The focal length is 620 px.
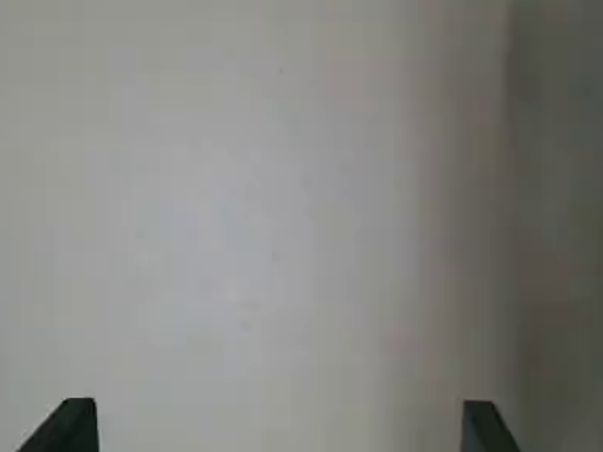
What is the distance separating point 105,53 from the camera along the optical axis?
57.7 centimetres

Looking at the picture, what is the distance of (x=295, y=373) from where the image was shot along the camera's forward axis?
0.637 meters

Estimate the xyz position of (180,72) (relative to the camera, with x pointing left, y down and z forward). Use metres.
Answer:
(0.113, -0.144, 0.577)

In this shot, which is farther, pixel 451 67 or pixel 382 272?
pixel 382 272

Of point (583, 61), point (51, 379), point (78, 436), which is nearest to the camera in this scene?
point (78, 436)

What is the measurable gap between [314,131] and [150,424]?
35.4 cm

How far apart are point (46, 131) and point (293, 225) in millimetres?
255

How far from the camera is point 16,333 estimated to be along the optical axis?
0.647 metres

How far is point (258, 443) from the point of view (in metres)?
0.658

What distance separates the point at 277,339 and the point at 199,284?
97 millimetres

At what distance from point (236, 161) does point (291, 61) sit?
0.108m

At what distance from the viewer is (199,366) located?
64.3 cm

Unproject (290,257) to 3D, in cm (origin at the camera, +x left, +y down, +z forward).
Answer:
(1.1, 3.0, 61.0)

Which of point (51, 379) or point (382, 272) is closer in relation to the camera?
point (382, 272)

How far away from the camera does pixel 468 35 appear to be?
1.814ft

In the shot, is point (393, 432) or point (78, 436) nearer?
point (78, 436)

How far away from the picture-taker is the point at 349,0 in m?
0.553

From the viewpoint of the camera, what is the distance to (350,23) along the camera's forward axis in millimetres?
557

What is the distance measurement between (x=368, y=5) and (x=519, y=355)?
372 mm

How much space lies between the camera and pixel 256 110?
58.0 cm

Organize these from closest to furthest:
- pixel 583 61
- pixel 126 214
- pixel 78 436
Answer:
pixel 78 436, pixel 583 61, pixel 126 214

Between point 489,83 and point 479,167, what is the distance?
7.9 centimetres

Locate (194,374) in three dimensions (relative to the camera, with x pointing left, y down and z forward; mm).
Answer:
(110, 154, 645)
